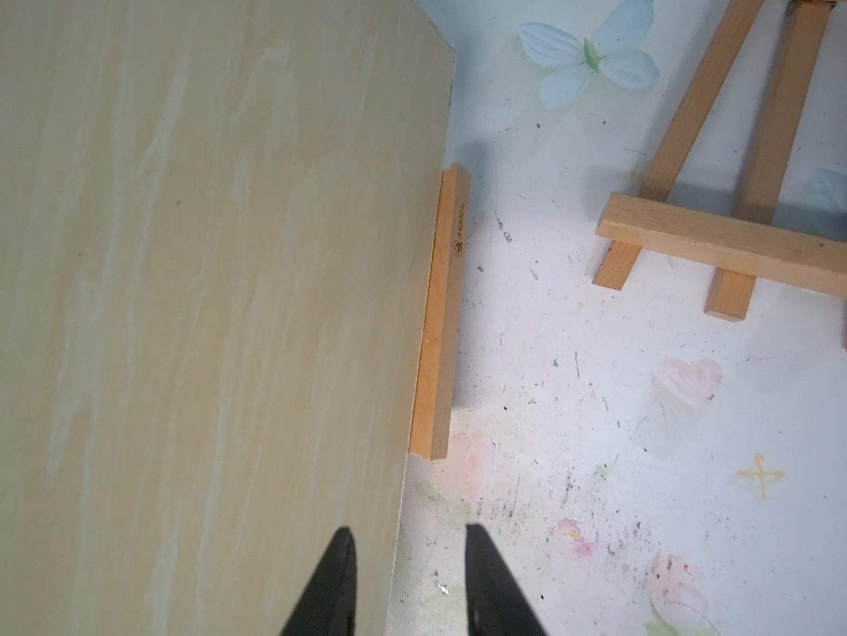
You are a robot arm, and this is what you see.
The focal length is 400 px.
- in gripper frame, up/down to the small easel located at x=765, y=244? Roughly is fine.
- 2cm up in the tool frame.
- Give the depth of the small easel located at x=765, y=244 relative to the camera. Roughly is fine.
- Estimated at 24cm.
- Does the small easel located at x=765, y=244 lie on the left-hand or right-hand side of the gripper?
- I'd say right.
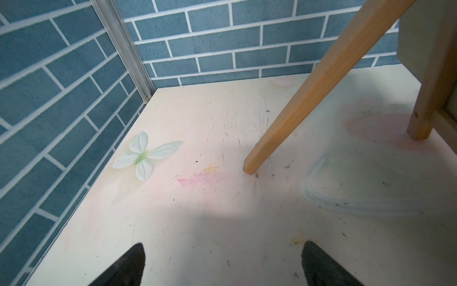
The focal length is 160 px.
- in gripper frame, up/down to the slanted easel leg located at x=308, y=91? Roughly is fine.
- 7cm up in the tool frame.
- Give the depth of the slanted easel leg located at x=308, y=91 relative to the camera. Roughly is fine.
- Estimated at 12cm.
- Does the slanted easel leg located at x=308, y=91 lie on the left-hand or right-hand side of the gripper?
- I'd say right.
